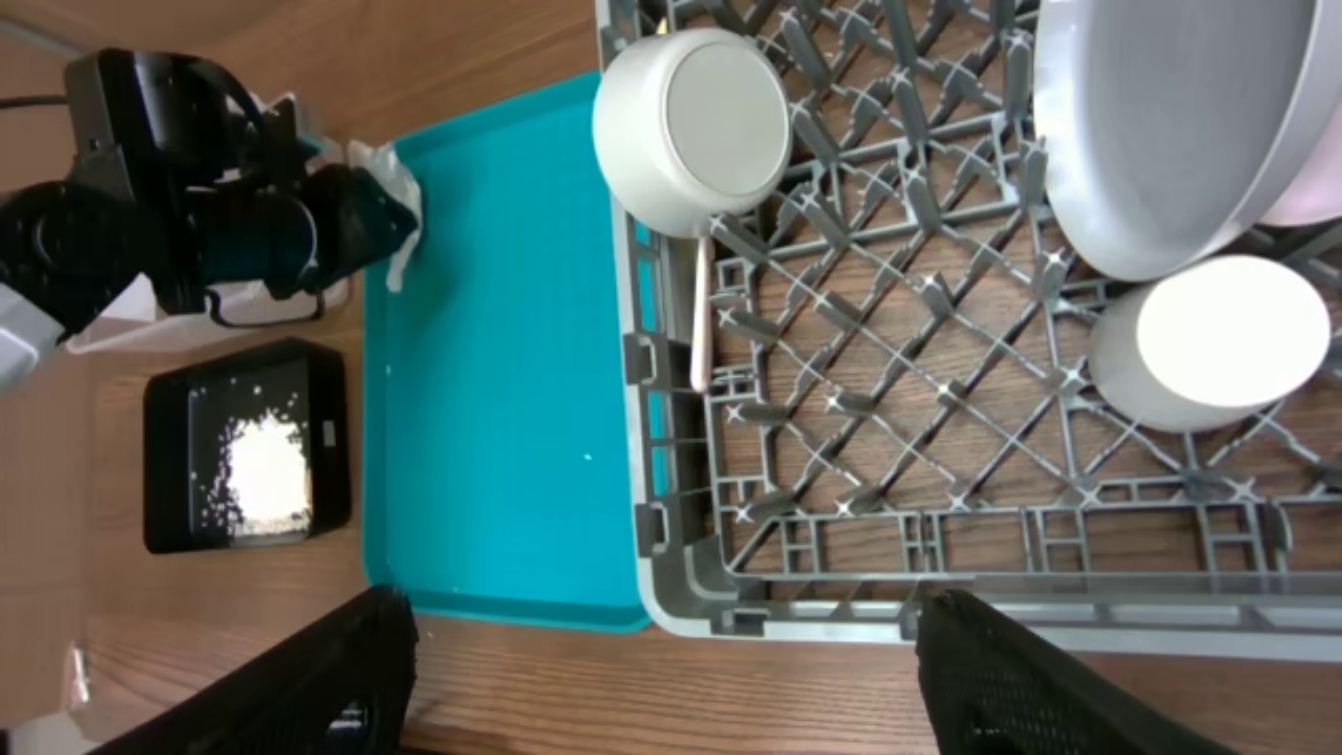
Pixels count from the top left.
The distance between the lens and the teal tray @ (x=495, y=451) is 22 in.
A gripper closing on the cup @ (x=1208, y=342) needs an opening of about 2 in.
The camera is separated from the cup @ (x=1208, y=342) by 10 in.
